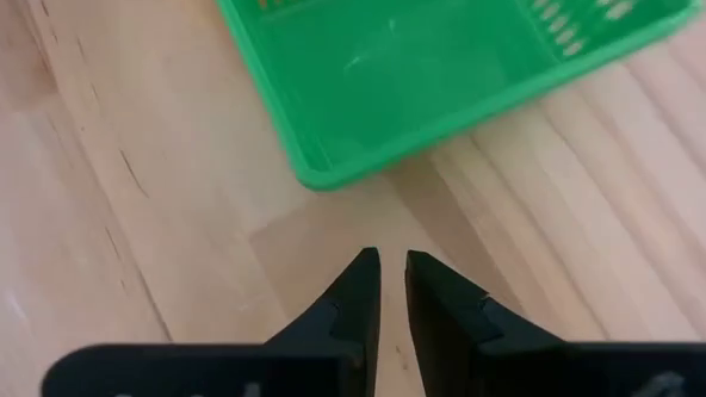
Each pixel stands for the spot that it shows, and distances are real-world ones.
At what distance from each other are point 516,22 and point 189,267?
200 millimetres

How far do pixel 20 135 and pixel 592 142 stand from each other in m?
0.27

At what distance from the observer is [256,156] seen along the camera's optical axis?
7.22 inches

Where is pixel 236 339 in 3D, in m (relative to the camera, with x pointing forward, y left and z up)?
(0.168, 0.050, -0.061)

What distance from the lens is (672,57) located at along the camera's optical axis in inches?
7.96

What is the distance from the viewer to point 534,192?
18.5 centimetres

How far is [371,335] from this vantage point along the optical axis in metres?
0.07

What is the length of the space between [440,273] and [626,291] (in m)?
0.14

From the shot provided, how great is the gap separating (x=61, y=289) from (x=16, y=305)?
0.02m

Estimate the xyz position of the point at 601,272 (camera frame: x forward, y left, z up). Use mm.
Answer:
(180, -118, -35)

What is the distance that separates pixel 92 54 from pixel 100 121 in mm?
36

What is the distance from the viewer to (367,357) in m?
0.06

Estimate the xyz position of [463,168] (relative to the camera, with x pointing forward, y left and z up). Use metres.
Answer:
(0.186, -0.053, 0.014)

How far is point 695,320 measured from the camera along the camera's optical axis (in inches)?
7.04

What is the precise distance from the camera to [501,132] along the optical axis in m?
0.19

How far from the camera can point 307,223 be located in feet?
0.59

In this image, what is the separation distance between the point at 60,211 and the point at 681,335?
290 mm

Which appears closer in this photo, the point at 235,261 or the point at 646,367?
the point at 646,367

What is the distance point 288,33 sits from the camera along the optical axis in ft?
0.63
